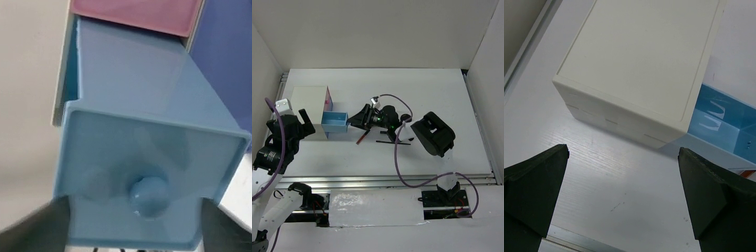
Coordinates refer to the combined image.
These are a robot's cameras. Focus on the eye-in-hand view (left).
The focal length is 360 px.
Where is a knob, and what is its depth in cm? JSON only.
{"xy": [149, 194], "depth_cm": 15.0}
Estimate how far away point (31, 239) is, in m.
0.10
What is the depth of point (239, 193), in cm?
30.5
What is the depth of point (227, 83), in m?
0.25
